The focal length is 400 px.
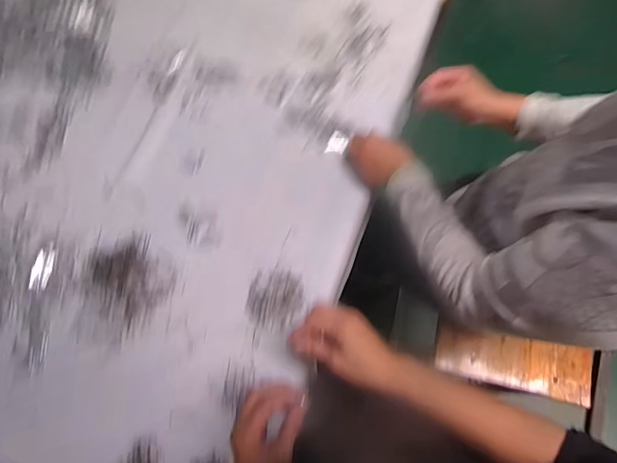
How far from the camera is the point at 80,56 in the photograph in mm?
761

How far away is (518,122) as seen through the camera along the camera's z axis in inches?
25.34

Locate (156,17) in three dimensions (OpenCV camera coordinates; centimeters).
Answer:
(-30.5, -42.9, 80.6)

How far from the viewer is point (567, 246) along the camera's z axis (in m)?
0.36

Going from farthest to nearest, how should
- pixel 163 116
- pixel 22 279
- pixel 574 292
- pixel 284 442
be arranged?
pixel 163 116
pixel 22 279
pixel 284 442
pixel 574 292

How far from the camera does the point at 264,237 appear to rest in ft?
2.17

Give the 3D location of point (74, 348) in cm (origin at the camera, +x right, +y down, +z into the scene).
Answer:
(-34.7, 17.4, 59.6)

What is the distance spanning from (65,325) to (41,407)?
0.377 ft

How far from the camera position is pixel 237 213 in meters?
0.68

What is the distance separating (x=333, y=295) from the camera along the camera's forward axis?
2.116 feet

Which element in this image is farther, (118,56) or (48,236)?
(118,56)

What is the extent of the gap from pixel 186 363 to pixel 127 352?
0.09 m

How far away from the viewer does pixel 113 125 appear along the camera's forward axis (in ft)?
2.36

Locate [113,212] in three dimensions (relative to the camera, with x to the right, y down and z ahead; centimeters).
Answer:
(-32.2, -3.1, 66.1)

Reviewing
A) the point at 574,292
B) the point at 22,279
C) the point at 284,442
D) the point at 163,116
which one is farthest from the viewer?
the point at 163,116

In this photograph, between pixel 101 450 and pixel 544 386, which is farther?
pixel 544 386

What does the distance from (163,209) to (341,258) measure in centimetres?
30.5

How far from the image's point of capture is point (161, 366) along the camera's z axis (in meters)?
0.59

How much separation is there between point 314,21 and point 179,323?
629 mm

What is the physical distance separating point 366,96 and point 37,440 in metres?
0.75

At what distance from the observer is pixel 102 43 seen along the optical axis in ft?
2.56

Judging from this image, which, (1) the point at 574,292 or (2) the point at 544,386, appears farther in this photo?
(2) the point at 544,386

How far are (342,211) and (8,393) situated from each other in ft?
1.85
